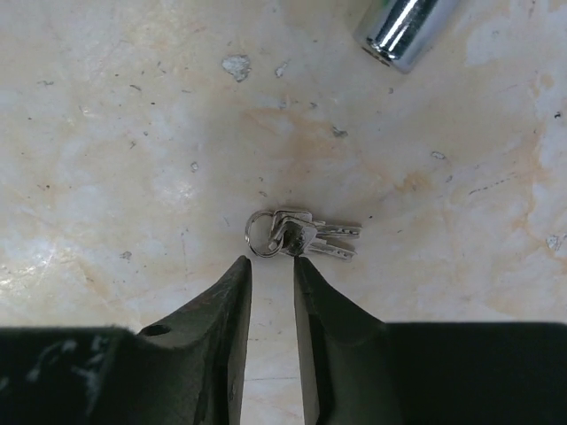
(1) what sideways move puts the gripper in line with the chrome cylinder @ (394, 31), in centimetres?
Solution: It comes to 3.5 centimetres to the right.
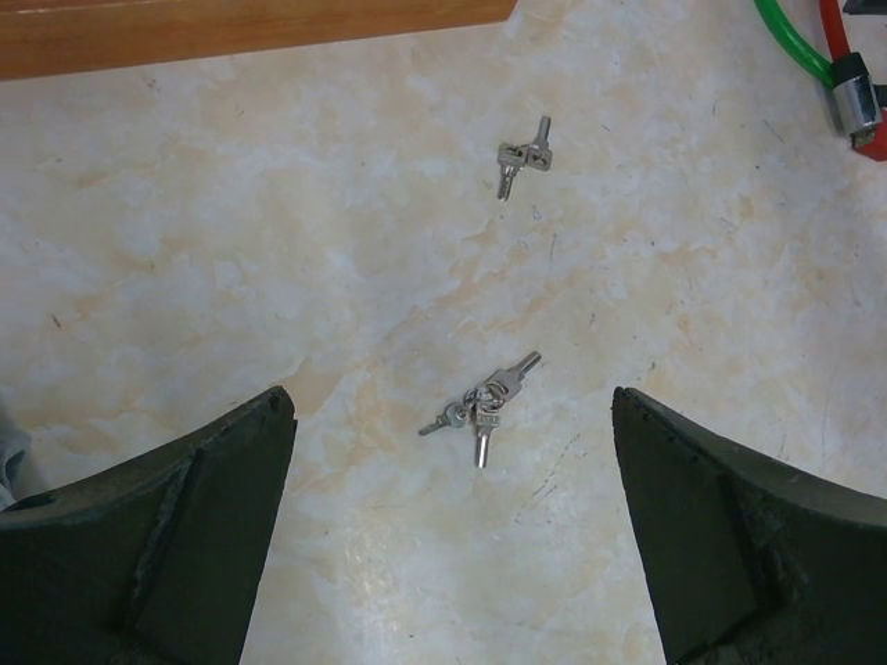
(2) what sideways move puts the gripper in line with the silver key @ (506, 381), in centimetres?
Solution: It comes to 3.3 centimetres to the right.
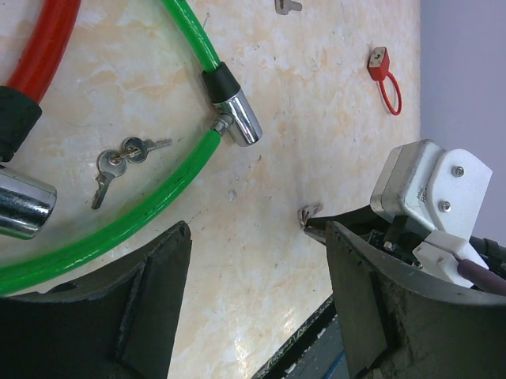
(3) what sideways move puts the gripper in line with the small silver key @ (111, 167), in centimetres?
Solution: It comes to 7.8 centimetres to the left.
